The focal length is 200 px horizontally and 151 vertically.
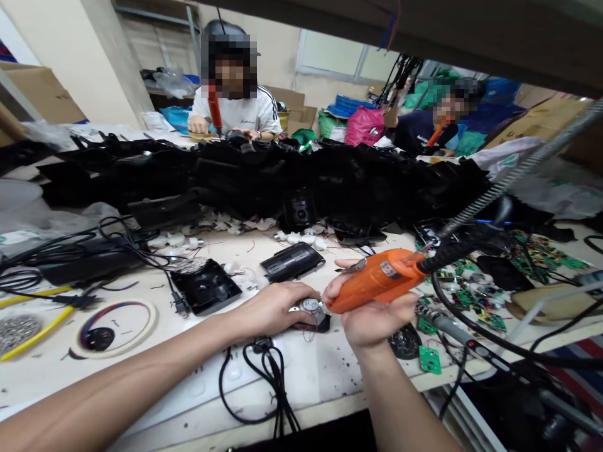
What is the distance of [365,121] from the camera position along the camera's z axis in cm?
198.1

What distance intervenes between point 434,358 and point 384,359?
19.1cm

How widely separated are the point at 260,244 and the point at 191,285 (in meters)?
0.169

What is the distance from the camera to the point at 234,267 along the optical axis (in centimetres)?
40.2

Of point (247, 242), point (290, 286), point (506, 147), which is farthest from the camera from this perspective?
point (506, 147)

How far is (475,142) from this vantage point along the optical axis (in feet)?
8.291

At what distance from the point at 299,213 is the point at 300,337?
348mm

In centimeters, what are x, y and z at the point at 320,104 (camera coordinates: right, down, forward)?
(24.1, -202.7, 248.1)

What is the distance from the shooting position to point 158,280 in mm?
374

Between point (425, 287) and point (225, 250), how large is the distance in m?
0.432

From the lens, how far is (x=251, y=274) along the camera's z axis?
401 millimetres

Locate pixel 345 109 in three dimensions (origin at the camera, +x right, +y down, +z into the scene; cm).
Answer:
(51.9, -178.9, 226.3)

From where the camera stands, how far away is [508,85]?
1902mm

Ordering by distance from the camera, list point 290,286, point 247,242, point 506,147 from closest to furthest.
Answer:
point 290,286
point 247,242
point 506,147

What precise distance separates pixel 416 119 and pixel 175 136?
1387 mm

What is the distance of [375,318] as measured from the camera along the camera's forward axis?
18.2 cm

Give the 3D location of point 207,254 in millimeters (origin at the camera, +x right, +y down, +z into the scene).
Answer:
(-193, 80, 423)

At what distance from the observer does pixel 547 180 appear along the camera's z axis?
2.267ft

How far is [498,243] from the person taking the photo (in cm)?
55.7

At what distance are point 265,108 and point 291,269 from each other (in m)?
1.147

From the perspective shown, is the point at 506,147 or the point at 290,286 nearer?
the point at 290,286

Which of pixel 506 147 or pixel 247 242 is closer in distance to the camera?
pixel 247 242
